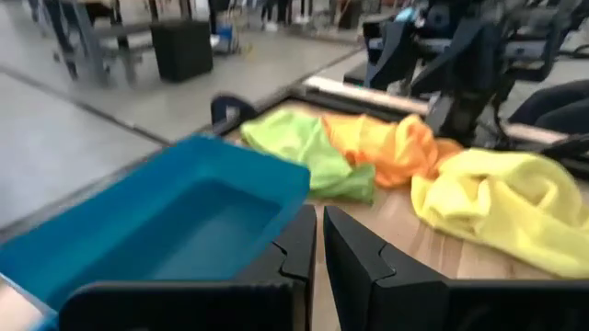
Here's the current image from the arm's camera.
Give the 3D distance separating the surface at 110,91 and the surface at 496,36. 330.5 cm
How far are the surface at 308,225 and the surface at 531,79 from each other? 30.6 cm
Give me the range from the camera to the surface at 308,225. 8.5 cm
What is the distance between the camera and the surface at 531,79? 27.7 cm
whether the surface at 496,36 is farther from the viewer than the surface at 539,160
Return a boolean. false
The surface at 110,91 is how far from the camera? 285.0 cm
